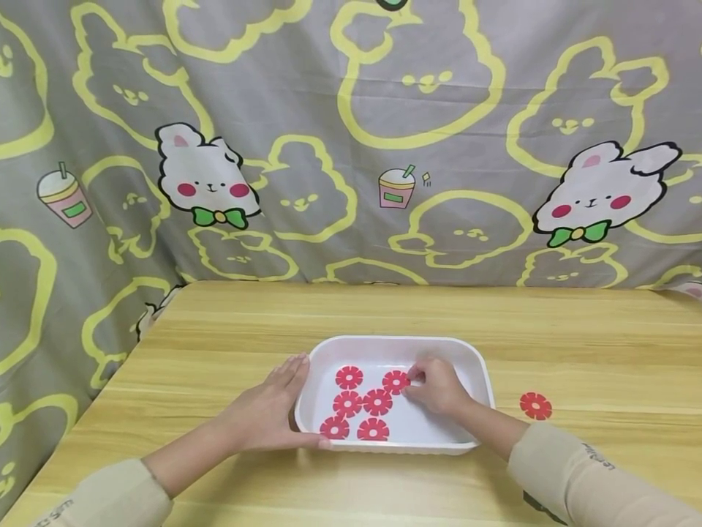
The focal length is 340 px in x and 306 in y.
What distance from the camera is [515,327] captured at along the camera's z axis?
1.833 ft

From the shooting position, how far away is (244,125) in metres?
0.46

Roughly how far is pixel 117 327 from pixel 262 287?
238 millimetres

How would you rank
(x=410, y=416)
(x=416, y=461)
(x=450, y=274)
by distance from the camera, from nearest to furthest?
(x=416, y=461), (x=410, y=416), (x=450, y=274)

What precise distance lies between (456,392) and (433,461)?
0.334ft

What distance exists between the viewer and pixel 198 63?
424mm

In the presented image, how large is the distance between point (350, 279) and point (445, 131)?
0.35 m

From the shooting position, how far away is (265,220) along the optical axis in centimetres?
59.5

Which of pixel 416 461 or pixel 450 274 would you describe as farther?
pixel 450 274

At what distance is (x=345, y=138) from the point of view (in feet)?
1.53

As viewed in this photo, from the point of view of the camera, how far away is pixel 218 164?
1.730ft

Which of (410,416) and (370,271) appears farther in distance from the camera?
(370,271)

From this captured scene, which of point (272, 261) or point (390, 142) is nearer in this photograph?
point (390, 142)

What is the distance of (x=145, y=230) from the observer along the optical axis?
0.64 meters

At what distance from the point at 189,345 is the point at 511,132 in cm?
61.9

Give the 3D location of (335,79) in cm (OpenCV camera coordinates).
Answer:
(-1.9, -24.8, 41.8)

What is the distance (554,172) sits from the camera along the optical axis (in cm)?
47.0

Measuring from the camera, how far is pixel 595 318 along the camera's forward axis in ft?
1.83

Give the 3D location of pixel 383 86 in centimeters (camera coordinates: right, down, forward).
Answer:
(4.0, -24.4, 42.1)

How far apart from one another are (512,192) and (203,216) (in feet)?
1.67

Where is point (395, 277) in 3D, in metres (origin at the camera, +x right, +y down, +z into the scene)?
(0.088, 0.030, 0.660)

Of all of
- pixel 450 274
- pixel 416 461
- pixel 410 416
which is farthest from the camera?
pixel 450 274

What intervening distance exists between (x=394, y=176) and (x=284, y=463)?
448 millimetres
